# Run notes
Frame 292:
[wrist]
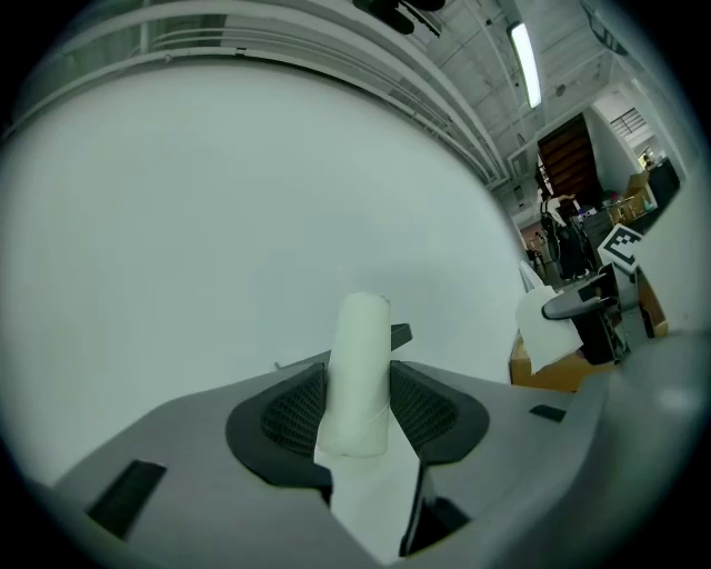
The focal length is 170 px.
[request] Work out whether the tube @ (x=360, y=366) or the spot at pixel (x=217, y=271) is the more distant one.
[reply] spot at pixel (x=217, y=271)
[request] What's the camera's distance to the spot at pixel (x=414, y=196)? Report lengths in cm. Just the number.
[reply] 55.2
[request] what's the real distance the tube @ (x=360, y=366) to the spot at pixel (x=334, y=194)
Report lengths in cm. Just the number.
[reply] 36.0
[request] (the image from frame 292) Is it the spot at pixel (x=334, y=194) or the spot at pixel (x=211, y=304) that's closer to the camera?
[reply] spot at pixel (x=211, y=304)
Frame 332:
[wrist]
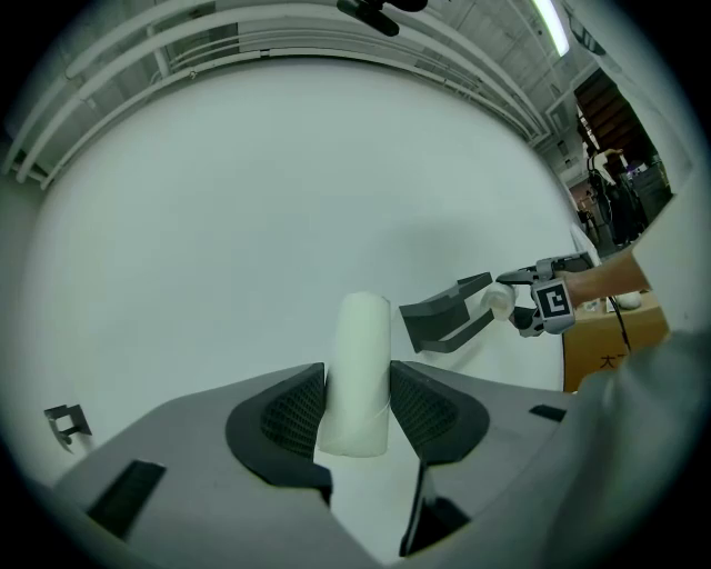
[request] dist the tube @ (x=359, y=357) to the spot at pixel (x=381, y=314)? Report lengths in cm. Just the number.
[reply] 3.0
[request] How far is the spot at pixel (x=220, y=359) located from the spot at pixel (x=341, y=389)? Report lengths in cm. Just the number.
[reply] 27.1
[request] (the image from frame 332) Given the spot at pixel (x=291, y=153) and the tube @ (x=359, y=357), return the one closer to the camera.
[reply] tube @ (x=359, y=357)
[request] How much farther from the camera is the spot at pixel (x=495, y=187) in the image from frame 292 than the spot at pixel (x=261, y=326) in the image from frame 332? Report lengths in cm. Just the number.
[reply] 244.0
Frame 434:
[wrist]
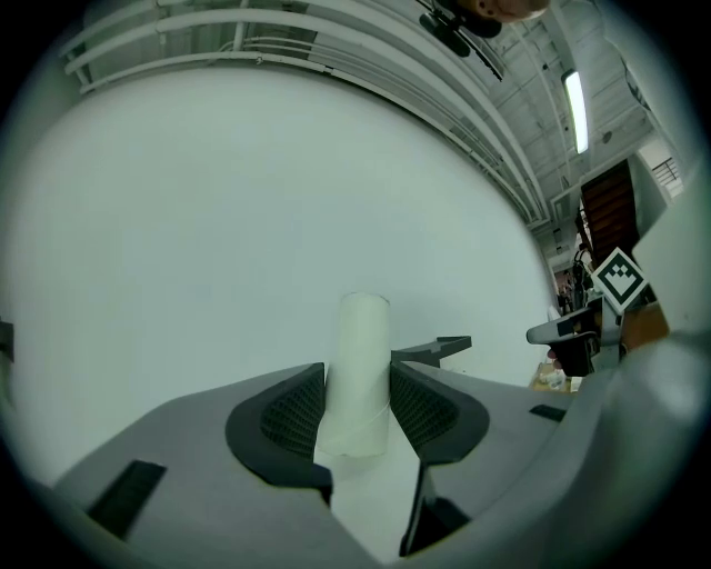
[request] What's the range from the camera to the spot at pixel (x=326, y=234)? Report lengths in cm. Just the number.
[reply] 33.0
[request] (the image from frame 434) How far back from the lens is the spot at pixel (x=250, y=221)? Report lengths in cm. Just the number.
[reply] 27.0
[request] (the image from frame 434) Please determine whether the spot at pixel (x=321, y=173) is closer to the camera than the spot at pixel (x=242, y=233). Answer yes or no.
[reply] no
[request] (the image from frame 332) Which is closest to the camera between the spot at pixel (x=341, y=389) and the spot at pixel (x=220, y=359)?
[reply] spot at pixel (x=341, y=389)
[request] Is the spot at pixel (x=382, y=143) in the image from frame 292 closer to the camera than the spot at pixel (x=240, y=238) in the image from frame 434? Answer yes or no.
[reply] no
